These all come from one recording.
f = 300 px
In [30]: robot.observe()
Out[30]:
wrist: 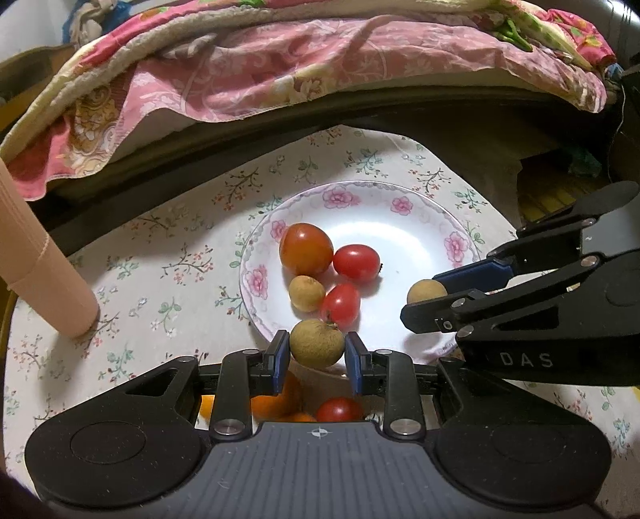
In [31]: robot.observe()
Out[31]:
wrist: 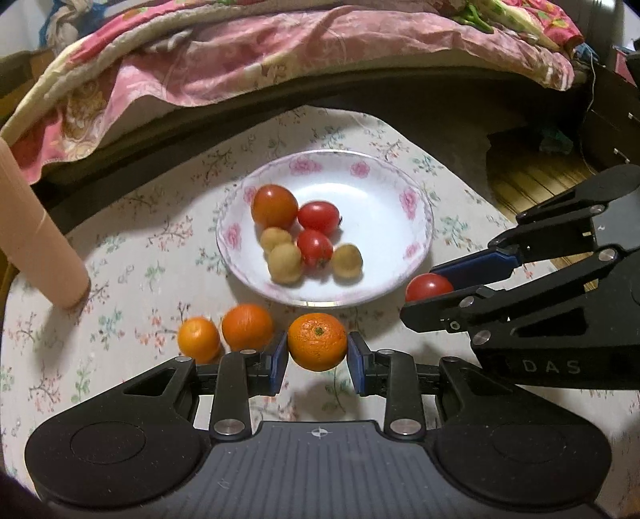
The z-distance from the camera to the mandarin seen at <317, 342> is 5.7in.
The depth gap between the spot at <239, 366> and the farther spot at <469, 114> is 16.7in.
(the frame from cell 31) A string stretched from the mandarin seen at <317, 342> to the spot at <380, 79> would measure 16.1in.
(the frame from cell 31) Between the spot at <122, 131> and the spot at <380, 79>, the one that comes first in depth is the spot at <122, 131>.
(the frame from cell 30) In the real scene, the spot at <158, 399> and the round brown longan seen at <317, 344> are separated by 3.6in, point to point.
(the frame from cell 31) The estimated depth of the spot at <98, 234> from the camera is 11.4in.
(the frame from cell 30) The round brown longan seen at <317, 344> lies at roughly 5.7in from the camera.
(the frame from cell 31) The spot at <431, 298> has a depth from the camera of 5.5in.
